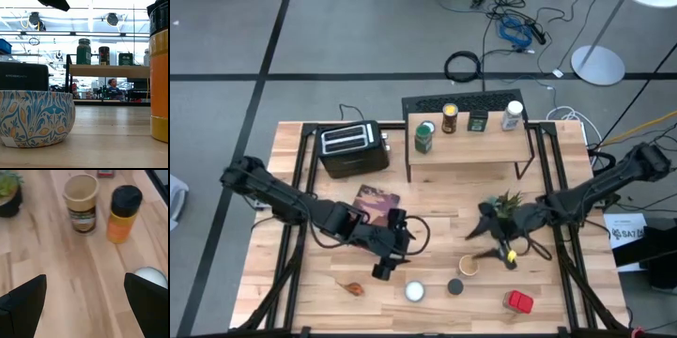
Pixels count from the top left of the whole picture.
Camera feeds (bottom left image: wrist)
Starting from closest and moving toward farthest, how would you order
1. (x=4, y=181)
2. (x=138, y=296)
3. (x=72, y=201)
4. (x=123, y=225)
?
(x=138, y=296), (x=72, y=201), (x=123, y=225), (x=4, y=181)

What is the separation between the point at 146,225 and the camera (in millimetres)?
332

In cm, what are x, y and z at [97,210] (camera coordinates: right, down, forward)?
(3.1, -10.0, 35.6)

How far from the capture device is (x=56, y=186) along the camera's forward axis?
39.6 centimetres

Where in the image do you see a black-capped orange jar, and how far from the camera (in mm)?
[123, 214], 231 mm

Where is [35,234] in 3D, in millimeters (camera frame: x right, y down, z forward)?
(-113, -45, 342)

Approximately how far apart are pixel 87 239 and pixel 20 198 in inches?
7.28

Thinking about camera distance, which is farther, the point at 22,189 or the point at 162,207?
the point at 22,189

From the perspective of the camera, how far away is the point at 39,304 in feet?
0.291

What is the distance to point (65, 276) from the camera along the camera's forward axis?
0.981 feet

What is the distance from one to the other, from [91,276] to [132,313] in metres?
0.098

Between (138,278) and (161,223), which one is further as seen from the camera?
(161,223)

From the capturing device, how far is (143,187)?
0.375m

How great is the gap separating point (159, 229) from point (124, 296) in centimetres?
16.1

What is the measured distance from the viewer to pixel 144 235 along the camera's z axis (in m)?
0.324

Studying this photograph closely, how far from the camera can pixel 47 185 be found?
0.400 metres

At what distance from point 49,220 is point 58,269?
12.4cm

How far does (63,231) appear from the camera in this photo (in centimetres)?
34.0

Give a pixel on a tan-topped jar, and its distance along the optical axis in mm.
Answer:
(81, 202), 234 mm
